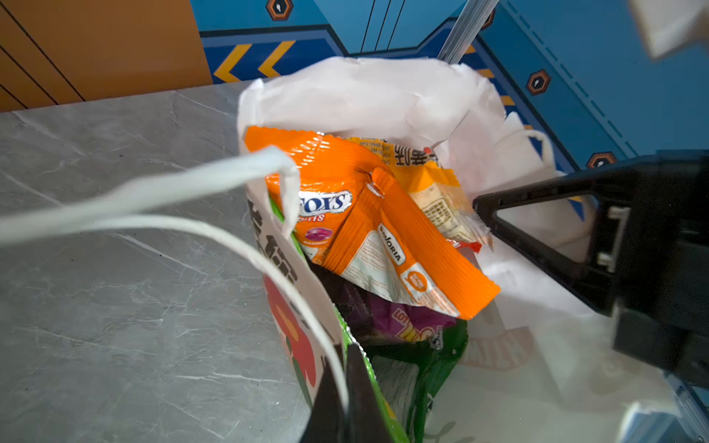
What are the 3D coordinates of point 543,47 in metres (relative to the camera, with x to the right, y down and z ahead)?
(0.399, -0.320, 0.500)

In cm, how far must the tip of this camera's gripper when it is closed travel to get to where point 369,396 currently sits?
2.7

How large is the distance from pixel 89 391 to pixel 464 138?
1.478ft

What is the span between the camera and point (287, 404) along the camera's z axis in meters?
0.312

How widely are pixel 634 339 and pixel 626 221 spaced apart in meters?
0.043

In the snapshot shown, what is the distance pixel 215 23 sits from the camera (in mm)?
403

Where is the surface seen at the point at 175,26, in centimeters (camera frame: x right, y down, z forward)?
(-26.2, -27.7, 38.4)

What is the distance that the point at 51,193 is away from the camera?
34.1 cm

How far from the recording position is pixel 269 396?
1.020ft

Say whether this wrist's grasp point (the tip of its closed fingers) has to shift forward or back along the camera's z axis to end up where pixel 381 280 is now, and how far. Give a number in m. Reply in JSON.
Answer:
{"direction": "forward", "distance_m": 0.063}

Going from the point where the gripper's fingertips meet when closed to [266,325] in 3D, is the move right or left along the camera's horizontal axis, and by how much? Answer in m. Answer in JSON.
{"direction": "left", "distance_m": 0.107}

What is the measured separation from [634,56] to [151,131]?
0.789 m

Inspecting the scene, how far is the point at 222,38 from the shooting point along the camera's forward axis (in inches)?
16.76

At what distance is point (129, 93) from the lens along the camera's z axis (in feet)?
1.431

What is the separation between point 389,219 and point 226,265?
293 mm

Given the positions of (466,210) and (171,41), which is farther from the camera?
(171,41)

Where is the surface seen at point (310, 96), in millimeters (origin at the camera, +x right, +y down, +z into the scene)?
(-21, -68, 149)

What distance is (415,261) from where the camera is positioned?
0.138 meters

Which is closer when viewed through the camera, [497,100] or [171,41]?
[497,100]

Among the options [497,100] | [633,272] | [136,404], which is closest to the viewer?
[633,272]

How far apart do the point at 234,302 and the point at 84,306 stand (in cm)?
17.1

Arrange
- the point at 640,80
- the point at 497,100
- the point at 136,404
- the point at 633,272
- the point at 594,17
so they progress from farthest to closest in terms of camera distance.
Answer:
1. the point at 594,17
2. the point at 640,80
3. the point at 136,404
4. the point at 497,100
5. the point at 633,272

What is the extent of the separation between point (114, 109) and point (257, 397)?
47.1cm

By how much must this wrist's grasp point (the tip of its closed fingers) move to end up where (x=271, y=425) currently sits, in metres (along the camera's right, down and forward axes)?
(-0.089, 0.186, 0.207)

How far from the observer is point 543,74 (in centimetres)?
51.1

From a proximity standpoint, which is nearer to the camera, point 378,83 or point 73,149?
point 378,83

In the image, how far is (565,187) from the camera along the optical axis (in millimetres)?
124
